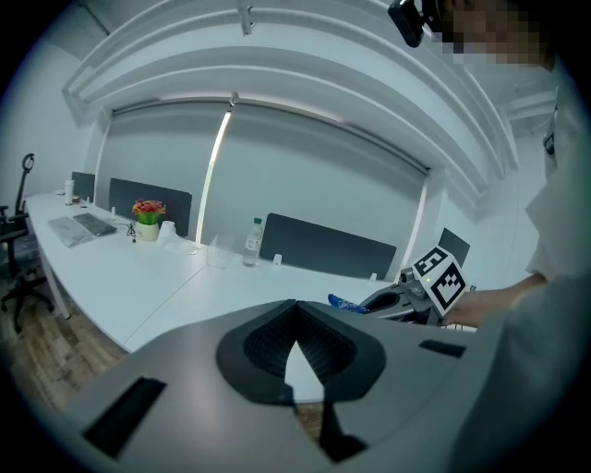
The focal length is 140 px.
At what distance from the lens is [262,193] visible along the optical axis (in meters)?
0.91

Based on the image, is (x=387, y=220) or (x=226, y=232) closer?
(x=226, y=232)

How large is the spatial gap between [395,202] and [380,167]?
0.31 meters

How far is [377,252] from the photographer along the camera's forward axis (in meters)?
0.75

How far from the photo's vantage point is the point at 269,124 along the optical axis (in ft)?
2.72

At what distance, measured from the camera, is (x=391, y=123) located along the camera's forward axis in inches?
28.05

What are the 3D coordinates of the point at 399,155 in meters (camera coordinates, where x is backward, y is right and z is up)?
(-0.925, 0.868, 0.657)

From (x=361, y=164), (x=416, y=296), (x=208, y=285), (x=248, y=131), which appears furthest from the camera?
(x=361, y=164)

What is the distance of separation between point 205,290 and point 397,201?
4.463 ft

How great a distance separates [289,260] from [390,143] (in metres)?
1.21

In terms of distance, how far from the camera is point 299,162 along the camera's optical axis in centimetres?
89.4

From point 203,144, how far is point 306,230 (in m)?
0.97

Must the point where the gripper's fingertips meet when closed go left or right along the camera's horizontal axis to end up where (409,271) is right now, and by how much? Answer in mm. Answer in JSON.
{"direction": "right", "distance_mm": 189}

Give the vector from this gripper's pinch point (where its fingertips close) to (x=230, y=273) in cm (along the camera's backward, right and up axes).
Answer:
(-38.6, -26.0, -10.1)

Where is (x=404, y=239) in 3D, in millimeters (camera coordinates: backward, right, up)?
(-1062, 960, -54)

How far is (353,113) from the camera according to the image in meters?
0.76

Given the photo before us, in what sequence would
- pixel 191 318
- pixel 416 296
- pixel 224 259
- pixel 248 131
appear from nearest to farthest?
pixel 416 296 → pixel 191 318 → pixel 224 259 → pixel 248 131

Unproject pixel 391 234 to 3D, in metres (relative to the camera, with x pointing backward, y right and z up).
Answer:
(-1.041, 0.807, -0.004)

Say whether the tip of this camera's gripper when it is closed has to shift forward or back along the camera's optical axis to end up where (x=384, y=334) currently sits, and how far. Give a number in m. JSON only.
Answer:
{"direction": "back", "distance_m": 0.062}

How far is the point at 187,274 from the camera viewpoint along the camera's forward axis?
0.40 meters

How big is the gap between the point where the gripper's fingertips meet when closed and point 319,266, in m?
0.64

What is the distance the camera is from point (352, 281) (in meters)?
0.72

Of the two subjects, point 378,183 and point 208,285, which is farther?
point 378,183

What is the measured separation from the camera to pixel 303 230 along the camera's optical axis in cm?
67.7

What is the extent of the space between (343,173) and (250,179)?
0.66 meters

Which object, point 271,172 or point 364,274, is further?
point 271,172

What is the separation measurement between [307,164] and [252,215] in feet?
1.70
